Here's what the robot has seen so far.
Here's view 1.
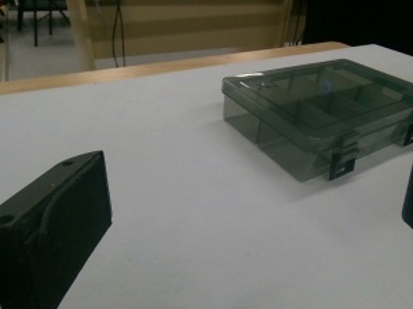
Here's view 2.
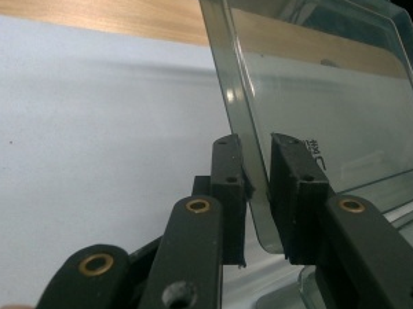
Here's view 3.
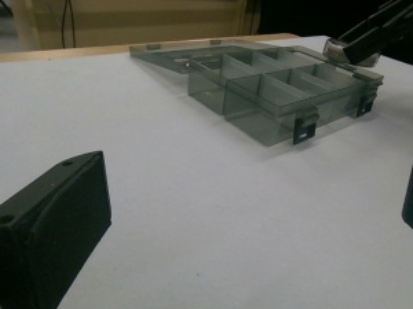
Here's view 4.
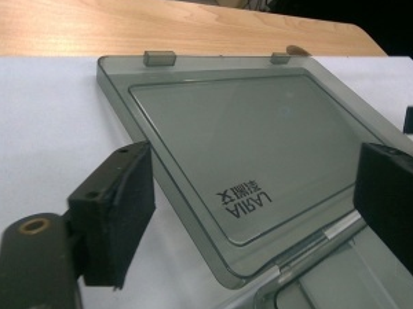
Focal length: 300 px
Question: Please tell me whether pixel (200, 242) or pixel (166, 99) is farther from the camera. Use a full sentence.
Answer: Between pixel (166, 99) and pixel (200, 242), the one that lies farther from the camera is pixel (166, 99).

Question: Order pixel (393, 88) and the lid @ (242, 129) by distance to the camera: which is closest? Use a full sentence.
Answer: Looking at pixel (393, 88) and the lid @ (242, 129), what sits nearer the lens is the lid @ (242, 129).

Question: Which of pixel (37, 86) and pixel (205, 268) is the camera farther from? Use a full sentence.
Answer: Depth comparison of pixel (37, 86) and pixel (205, 268): the farther is pixel (37, 86).

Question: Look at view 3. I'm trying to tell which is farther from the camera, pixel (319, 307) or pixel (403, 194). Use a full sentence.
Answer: Depth comparison of pixel (319, 307) and pixel (403, 194): the farther is pixel (403, 194).

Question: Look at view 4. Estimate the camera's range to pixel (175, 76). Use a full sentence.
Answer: Pixel (175, 76) has a depth from the camera of 0.196m.

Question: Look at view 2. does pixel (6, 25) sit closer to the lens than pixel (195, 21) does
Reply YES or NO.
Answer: YES.

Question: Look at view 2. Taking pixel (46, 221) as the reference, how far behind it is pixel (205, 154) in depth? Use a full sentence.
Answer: The range offset of pixel (205, 154) beyond pixel (46, 221) is 0.049m.

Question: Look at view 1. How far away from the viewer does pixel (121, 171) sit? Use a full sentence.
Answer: The distance from the camera to pixel (121, 171) comes out to 0.256m.

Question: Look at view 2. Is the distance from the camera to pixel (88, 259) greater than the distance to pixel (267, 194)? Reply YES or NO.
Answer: NO.

